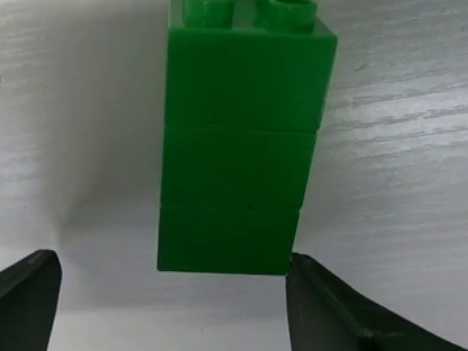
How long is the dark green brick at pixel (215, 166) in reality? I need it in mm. ~31 mm
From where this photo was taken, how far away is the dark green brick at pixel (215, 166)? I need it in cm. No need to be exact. ~11 cm
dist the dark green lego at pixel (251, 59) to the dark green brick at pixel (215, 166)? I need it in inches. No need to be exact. ~1 in
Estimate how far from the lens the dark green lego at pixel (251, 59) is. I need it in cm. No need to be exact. ~10 cm
